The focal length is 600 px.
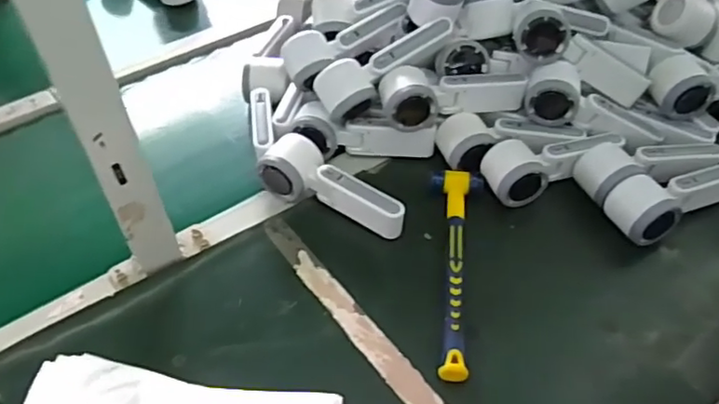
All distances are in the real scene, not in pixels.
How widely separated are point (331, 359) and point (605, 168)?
35.0cm

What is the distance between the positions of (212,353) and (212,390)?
0.232ft

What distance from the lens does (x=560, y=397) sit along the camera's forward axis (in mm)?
582

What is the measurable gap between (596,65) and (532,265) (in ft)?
0.792

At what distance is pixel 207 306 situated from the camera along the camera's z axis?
21.57 inches

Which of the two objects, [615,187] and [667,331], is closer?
[667,331]

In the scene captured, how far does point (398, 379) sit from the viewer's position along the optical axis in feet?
1.715

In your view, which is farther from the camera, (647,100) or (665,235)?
(647,100)

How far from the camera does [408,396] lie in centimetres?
51.3

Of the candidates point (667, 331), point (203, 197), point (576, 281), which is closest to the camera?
point (667, 331)

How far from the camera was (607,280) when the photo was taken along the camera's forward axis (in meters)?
0.598

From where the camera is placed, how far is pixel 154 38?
3.929 ft

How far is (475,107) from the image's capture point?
681 mm

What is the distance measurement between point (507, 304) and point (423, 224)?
121 mm

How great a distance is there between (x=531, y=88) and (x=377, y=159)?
19.0 centimetres

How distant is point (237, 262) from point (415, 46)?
30.4cm

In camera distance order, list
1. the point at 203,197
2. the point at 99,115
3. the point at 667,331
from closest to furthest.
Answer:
the point at 99,115 < the point at 667,331 < the point at 203,197

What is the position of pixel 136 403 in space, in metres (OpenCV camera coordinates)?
(-0.166, 0.150, 0.447)

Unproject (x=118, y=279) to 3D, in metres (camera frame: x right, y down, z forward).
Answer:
(-0.238, 0.077, 0.593)

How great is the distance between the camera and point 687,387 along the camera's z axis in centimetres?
50.6

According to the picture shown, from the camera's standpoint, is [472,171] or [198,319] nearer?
[198,319]

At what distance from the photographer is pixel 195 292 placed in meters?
0.555

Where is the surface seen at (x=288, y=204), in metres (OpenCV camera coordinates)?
(-0.078, 0.003, 0.655)
